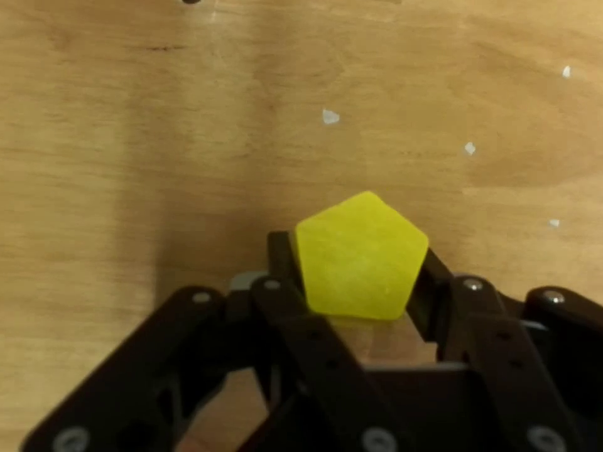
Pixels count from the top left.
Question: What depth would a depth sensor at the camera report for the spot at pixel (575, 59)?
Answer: 227 mm.

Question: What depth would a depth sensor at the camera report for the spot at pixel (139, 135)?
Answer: 191 mm.

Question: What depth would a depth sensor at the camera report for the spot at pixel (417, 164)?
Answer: 211 mm.

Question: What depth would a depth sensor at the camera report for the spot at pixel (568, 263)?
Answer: 219 mm.

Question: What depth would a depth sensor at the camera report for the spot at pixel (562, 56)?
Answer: 226 mm.

